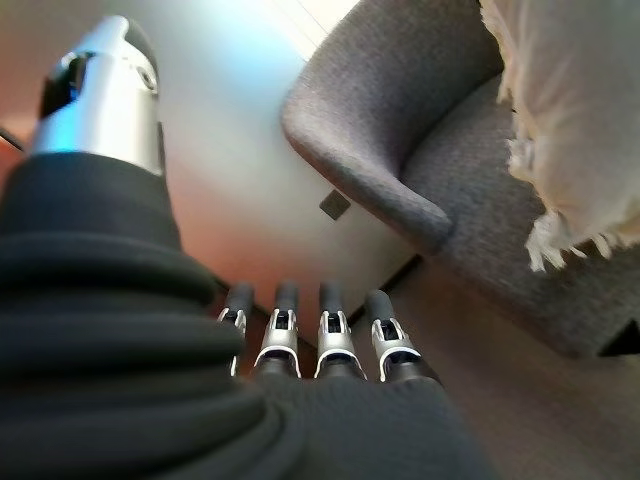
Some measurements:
Query: What depth does the camera see the spot at (x=577, y=355) at in centimetres? Roughly is fine. Just the number.
Result: 42
Query: Point to the grey seat, then give the depth in centimetres.
Result: (x=400, y=130), 89 cm
